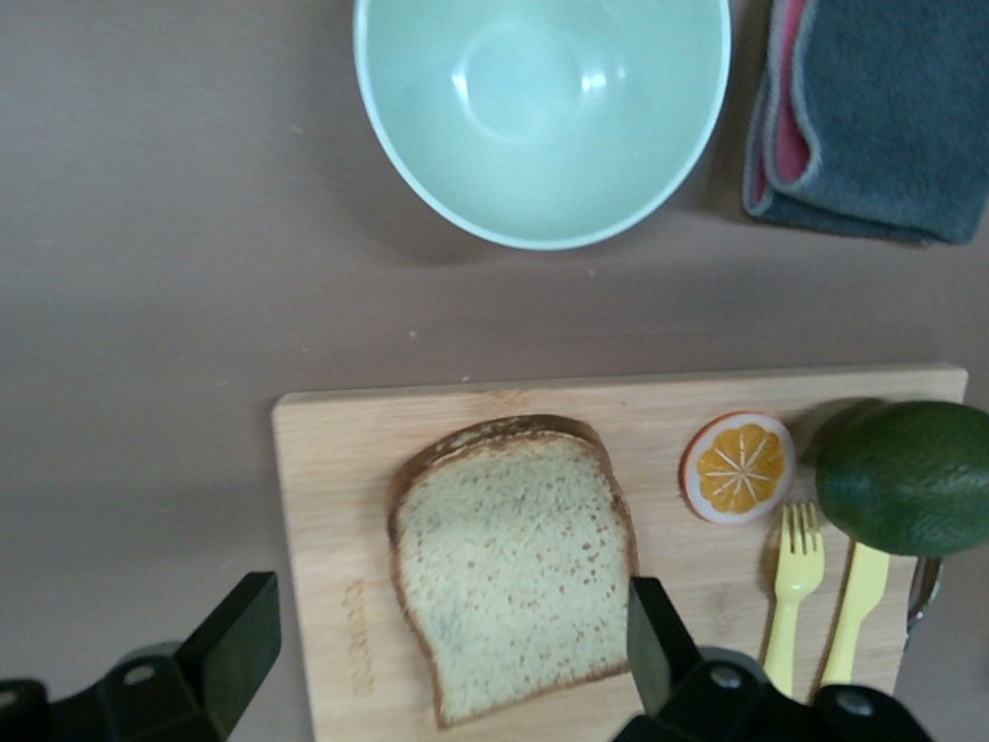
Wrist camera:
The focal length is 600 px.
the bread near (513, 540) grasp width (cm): 11.0
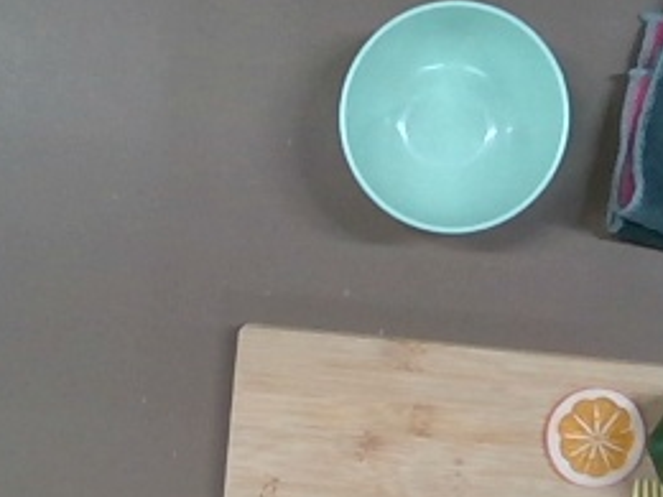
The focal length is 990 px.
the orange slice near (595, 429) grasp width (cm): 5.6
